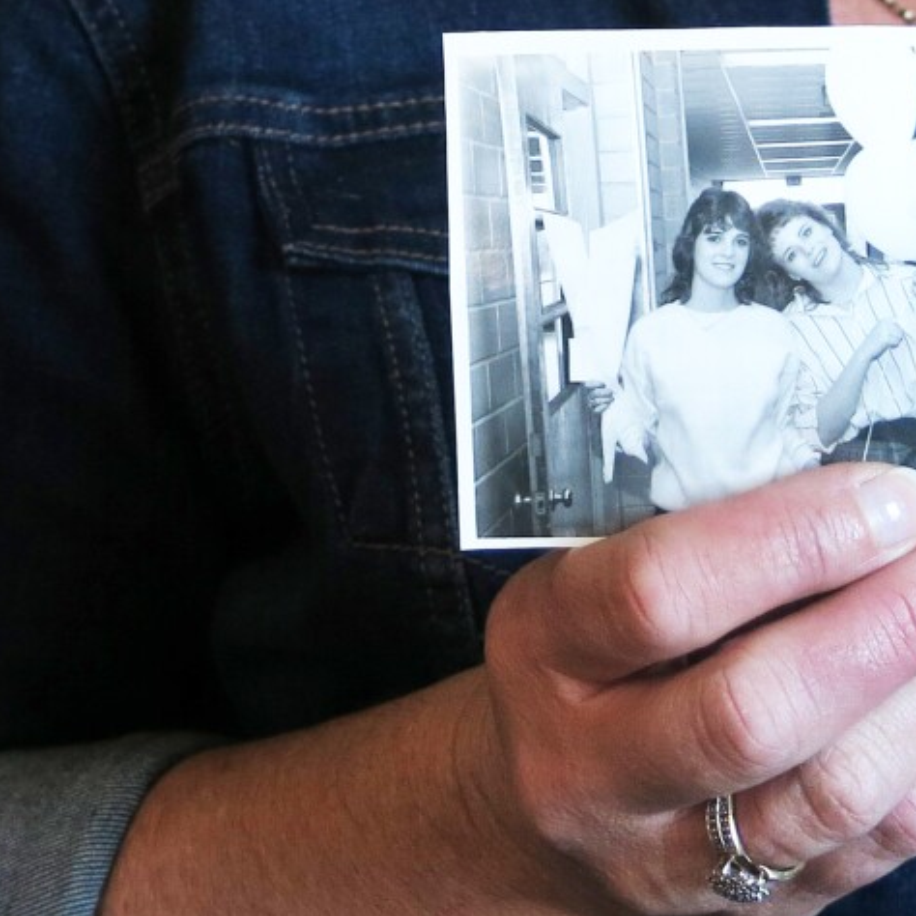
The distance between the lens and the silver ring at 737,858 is 36.6 cm.
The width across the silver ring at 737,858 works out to 1.9 cm.
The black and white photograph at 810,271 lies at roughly 37.0 cm from the camera.
